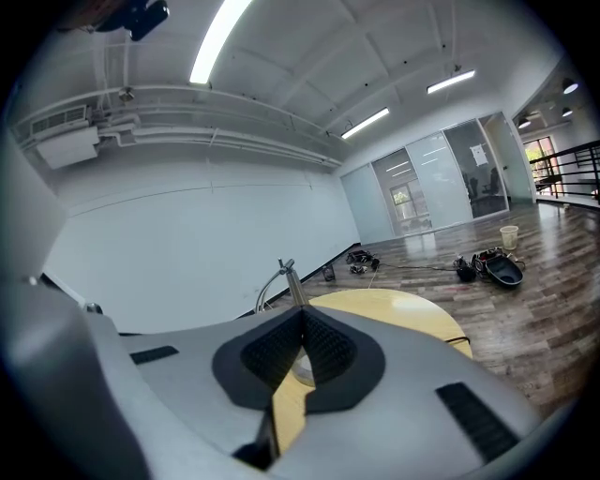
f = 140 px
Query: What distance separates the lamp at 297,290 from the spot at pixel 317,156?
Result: Around 3.83 meters, point to point.
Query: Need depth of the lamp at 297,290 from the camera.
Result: About 0.26 meters from the camera.
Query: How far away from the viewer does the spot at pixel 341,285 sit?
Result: Depth: 2.18 meters.
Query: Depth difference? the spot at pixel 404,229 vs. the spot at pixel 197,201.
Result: That's about 1.66 meters.
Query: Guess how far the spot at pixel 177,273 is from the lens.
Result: Roughly 1.54 meters from the viewpoint.
